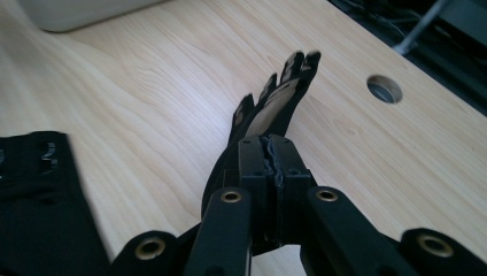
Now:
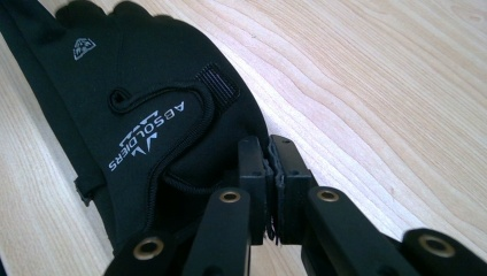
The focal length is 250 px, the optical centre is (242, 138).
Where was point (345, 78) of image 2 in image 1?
hidden
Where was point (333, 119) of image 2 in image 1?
hidden
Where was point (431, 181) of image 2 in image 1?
out of view
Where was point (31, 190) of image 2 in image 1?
out of view
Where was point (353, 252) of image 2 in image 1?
on the gripper
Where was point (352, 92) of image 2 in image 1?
hidden
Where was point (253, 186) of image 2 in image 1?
on the gripper
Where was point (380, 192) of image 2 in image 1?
out of view
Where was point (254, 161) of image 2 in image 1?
on the gripper
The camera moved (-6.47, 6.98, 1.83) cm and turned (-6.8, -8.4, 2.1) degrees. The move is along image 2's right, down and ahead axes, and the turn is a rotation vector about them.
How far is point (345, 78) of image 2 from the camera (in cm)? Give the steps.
In image 1: hidden, so can't triangulate
Depth by eye ≈ 20.8 cm
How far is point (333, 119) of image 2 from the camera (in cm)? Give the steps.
In image 1: hidden, so can't triangulate
Depth by eye ≈ 19.3 cm
